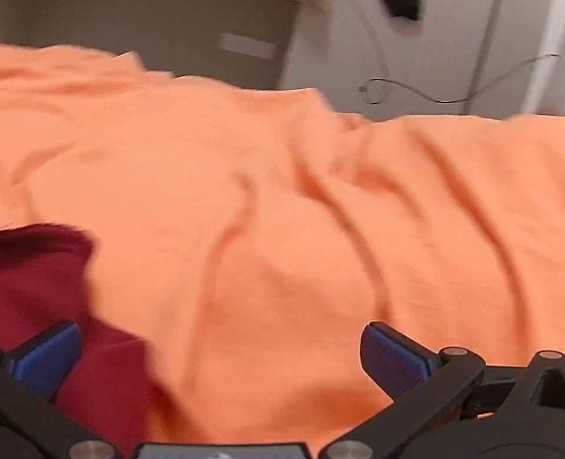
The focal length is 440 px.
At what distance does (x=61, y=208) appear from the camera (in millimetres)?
227

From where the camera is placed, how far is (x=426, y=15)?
1481mm

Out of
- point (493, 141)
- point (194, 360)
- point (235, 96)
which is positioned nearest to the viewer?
point (194, 360)

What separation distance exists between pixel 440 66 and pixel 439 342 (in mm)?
1635

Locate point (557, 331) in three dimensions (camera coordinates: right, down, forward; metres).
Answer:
(0.151, 0.055, 0.199)

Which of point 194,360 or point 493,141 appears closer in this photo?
point 194,360

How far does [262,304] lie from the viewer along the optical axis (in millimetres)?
193

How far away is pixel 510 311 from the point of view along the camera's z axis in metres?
0.208

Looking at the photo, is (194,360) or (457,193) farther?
(457,193)

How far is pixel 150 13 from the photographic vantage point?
1.925m

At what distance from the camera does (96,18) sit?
1.912 meters

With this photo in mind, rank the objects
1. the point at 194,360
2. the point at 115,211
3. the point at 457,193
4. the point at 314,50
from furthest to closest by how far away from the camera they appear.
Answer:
the point at 314,50 > the point at 457,193 > the point at 115,211 > the point at 194,360

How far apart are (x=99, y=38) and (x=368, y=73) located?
1.381m

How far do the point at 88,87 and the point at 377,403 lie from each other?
17.41 inches

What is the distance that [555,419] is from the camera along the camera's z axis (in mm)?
61

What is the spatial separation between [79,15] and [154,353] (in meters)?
2.310

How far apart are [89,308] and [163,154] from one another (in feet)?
0.628

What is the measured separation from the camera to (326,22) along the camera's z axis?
149.7 centimetres

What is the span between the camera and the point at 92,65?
3.118 feet

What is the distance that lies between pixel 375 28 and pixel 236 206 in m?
1.508

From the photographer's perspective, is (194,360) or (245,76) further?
(245,76)

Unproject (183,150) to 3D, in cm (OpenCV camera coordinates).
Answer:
(-7.9, -6.4, 34.2)

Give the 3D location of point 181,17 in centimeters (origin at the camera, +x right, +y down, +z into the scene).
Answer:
(-47.7, -105.6, 194.9)
